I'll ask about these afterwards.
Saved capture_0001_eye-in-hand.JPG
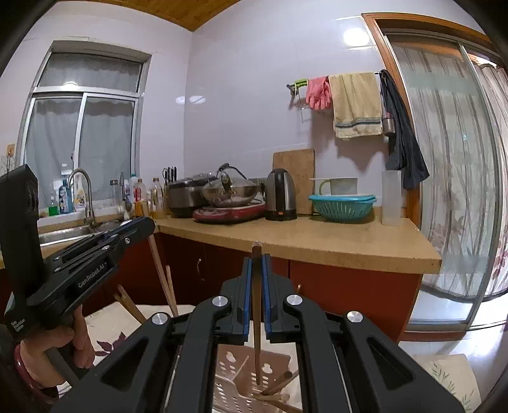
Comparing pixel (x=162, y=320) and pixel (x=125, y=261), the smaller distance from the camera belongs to pixel (x=162, y=320).
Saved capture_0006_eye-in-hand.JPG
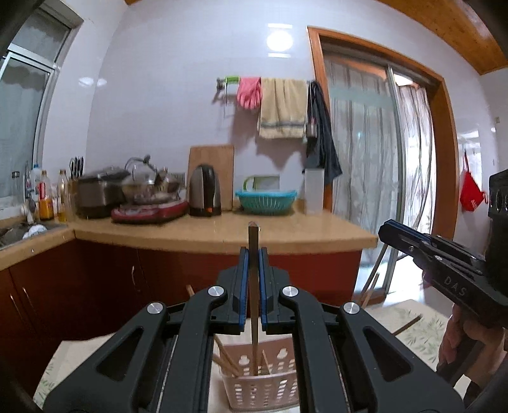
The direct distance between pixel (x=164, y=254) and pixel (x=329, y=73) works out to 162 cm.
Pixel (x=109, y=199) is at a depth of 75 cm.
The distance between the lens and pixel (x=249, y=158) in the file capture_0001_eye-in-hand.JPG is 125 cm.
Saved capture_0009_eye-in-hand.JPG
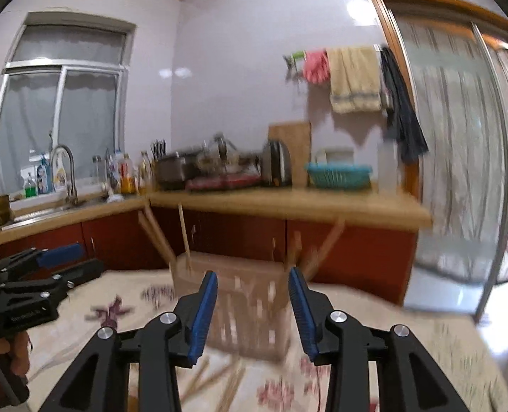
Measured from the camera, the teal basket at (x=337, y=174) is 81 cm away.
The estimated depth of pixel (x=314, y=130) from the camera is 109 cm.
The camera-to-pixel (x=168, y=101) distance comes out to 166 cm.
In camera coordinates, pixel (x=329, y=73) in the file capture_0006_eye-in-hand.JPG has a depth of 121 cm.
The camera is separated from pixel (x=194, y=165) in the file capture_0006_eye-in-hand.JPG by 104 cm.
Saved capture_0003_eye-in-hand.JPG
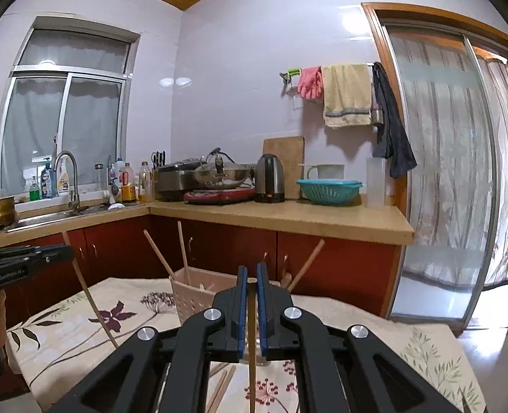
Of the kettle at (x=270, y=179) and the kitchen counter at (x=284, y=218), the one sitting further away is the kettle.
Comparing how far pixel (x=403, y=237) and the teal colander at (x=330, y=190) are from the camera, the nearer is pixel (x=403, y=237).
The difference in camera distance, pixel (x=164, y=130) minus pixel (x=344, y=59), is 76 cm.
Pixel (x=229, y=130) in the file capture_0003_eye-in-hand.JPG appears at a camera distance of 141 cm.
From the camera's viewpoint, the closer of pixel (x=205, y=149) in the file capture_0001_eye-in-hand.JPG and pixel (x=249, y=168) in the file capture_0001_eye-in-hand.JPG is pixel (x=249, y=168) in the file capture_0001_eye-in-hand.JPG.
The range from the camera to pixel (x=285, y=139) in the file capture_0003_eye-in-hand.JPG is 119 cm.
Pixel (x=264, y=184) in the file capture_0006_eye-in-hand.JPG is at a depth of 92 cm.
